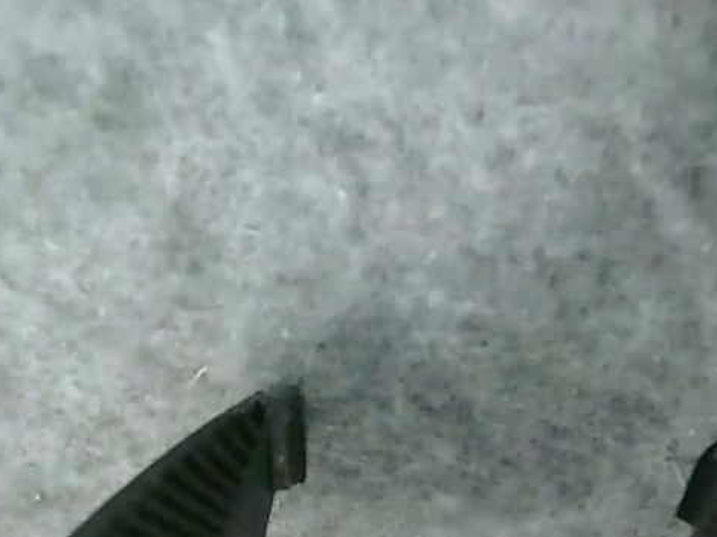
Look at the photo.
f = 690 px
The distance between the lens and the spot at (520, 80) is 4.3 in.
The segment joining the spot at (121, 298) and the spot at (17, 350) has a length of 0.8 in.
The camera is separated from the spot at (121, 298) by 4.5 in.
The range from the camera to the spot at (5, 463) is 4.7 in.
